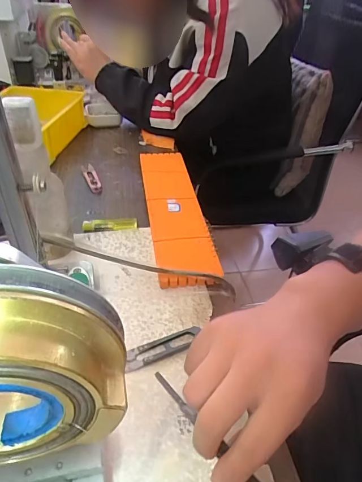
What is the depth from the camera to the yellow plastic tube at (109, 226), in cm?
52.0
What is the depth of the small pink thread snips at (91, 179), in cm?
62.6
